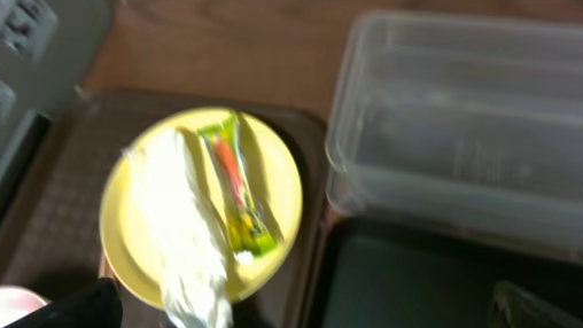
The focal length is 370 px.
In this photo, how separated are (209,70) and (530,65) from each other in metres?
0.31

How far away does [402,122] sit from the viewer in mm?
351

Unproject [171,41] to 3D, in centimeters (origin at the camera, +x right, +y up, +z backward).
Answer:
(-14.0, 14.2, -44.1)

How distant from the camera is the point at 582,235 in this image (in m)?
0.27

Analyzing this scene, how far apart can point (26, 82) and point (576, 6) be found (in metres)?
0.56

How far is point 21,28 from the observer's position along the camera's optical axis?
36.7 cm

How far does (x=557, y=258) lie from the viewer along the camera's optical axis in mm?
285

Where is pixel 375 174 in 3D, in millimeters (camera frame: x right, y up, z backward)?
(55, -7, -241)

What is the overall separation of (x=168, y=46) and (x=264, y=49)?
11.6 cm

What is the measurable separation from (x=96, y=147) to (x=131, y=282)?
0.519 feet

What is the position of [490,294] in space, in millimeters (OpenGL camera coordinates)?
(158, -103, -286)

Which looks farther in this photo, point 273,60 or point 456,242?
point 273,60

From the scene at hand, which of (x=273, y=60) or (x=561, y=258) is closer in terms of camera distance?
(x=561, y=258)

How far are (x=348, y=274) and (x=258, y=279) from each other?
0.246 feet

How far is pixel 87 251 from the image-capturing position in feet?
1.16

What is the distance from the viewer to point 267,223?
0.33 m

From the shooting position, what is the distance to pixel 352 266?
0.31 meters

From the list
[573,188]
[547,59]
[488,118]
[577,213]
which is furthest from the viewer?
[488,118]

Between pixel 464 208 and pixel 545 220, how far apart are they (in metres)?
0.06

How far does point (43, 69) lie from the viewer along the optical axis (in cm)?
39.3

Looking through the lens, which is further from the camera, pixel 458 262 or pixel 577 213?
pixel 458 262

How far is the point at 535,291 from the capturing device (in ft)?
0.92

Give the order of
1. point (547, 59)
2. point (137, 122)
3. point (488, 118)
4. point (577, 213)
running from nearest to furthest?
point (577, 213), point (547, 59), point (488, 118), point (137, 122)
